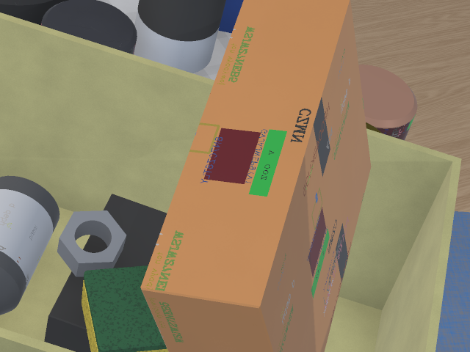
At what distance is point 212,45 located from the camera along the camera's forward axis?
1097 millimetres

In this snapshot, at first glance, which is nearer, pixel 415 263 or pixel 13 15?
pixel 415 263

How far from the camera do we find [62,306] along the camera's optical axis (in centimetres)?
77.7

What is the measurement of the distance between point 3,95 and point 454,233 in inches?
15.74

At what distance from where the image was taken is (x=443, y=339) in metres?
0.94

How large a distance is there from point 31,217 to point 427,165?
28.3cm

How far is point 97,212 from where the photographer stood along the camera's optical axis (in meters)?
0.80

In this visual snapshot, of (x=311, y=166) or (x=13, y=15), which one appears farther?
(x=13, y=15)

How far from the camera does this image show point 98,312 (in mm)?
738

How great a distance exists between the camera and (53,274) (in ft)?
2.95

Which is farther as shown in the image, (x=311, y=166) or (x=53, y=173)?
(x=53, y=173)

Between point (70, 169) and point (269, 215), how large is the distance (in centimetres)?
35.0

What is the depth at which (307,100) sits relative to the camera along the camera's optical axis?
25.16 inches

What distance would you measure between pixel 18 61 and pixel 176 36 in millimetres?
234

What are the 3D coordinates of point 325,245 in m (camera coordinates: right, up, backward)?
(0.052, -0.040, -0.695)

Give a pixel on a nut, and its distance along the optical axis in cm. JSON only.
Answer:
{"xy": [95, 227], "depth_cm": 80.5}

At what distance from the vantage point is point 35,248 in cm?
85.7

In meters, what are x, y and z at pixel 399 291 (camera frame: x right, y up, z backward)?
(0.121, -0.085, -0.879)
